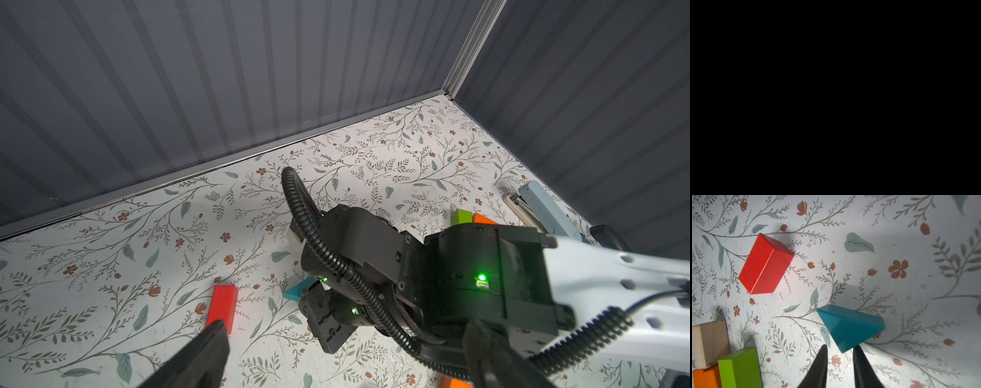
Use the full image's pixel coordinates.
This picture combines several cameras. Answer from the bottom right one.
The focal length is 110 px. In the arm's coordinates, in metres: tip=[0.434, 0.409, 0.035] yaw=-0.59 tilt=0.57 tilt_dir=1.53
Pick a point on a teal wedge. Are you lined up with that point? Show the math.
Teal wedge: pixel (850, 328)
Where the gripper would land: (842, 351)
Offset right in the picture ≈ 0.009 m
Offset up in the picture ≈ 0.022 m
Picture right, in the arm's axes = (cos(yaw), sin(yaw)) = (cos(-0.59), sin(-0.59)) = (0.831, -0.556)
Picture up, in the arm's axes = (-sin(yaw), cos(yaw)) = (0.556, 0.831)
Move = offset right × picture right + offset up × picture up = 0.009 × (0.831, -0.556) + 0.022 × (0.556, 0.831) = (0.020, 0.013) m
New position = tip + move = (0.434, 0.409) + (0.020, 0.013) = (0.454, 0.422) m
Distance to move = √(0.020² + 0.013²) = 0.024 m
Lined up (within 0.02 m)? 0.024 ≥ 0.02, so no
